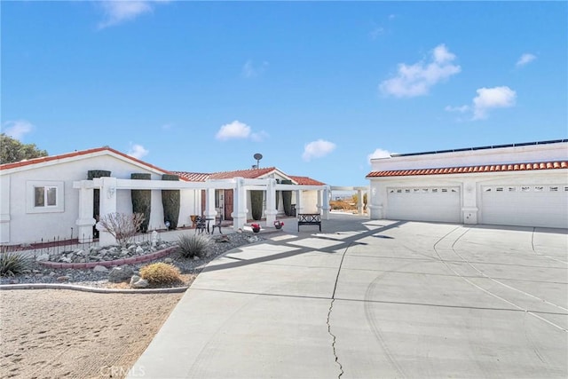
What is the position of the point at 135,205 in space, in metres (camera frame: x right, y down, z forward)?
(-8.19, 0.88, 16.27)

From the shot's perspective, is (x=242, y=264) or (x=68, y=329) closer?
(x=68, y=329)

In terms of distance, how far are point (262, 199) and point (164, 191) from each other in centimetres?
832

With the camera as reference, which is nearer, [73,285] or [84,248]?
[73,285]

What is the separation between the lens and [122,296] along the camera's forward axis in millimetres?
6754

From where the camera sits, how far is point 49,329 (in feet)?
16.3

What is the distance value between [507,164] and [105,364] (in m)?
24.3

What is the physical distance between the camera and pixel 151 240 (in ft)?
39.2

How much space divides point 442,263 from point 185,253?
879 cm

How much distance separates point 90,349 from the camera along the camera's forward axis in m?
4.31

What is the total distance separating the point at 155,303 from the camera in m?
6.18

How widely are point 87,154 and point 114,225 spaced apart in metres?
5.58

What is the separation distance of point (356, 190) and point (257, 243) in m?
16.4

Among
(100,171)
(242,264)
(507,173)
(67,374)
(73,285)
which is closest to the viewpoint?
(67,374)

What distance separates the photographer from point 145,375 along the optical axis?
11.7 feet

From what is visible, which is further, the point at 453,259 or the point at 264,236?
the point at 264,236

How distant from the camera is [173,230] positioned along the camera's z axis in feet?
56.5

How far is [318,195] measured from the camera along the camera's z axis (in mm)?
28391

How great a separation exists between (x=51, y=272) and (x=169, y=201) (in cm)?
894

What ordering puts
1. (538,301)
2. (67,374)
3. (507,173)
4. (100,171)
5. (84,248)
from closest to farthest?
1. (67,374)
2. (538,301)
3. (84,248)
4. (100,171)
5. (507,173)

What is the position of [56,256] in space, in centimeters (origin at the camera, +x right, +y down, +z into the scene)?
(-777, 230, 1008)

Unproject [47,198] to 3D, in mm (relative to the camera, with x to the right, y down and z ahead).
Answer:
(-10745, 403, 13414)

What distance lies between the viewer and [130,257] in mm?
10172
